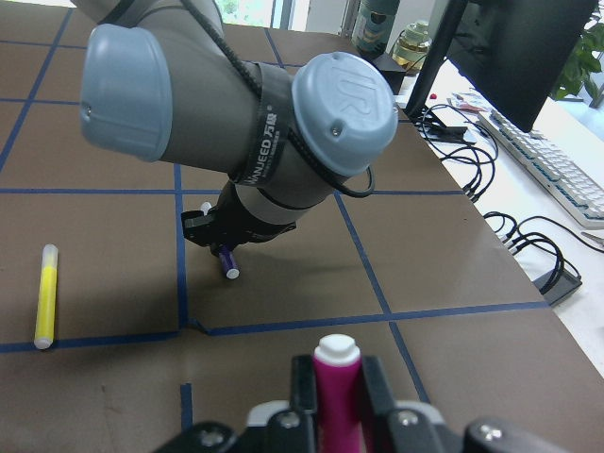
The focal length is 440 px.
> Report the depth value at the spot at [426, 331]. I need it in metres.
Roughly 0.520 m.
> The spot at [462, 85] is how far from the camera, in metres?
Roughly 1.303 m.
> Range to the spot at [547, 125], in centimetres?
Roughly 116.7 cm.
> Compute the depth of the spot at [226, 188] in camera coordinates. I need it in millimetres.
Roughly 419 mm.
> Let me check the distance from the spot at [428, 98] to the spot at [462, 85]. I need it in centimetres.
Roughly 20.5 cm.
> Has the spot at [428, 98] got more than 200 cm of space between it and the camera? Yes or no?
No.
